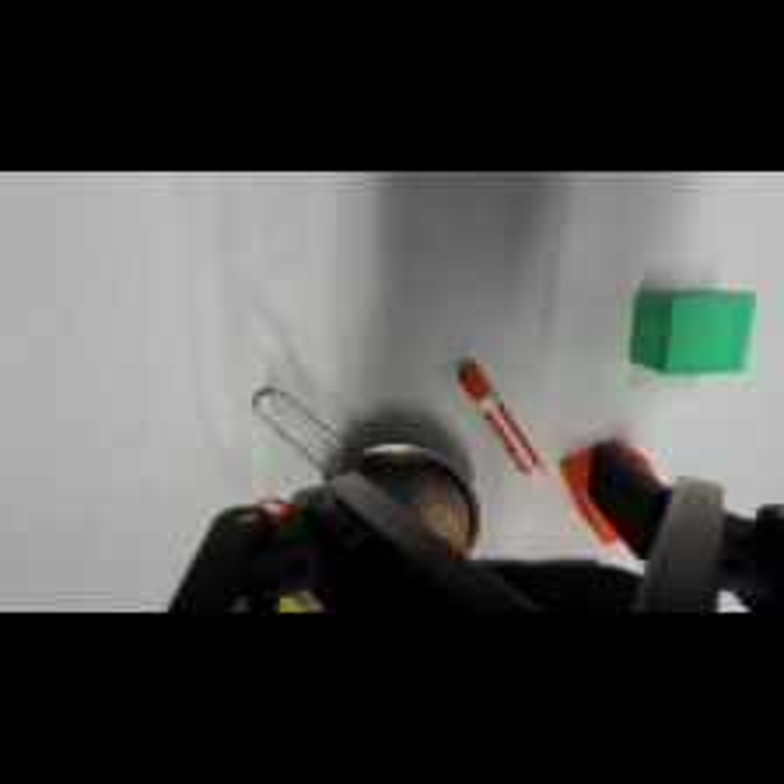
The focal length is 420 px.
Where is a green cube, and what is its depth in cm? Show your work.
Location: (677, 334)
Opposite edges: (693, 292), (693, 372)
Span in the image = 372 - 292 = 80 px
Physical span: about 5.7 cm
Depth = focal length * physical span / span in the image = 420 * 5.7 / 80 = 29.9 cm
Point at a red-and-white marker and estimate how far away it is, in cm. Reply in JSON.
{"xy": [470, 379], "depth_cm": 35.0}
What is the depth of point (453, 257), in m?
0.34
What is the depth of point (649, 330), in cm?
32.3
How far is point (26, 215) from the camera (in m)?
0.34
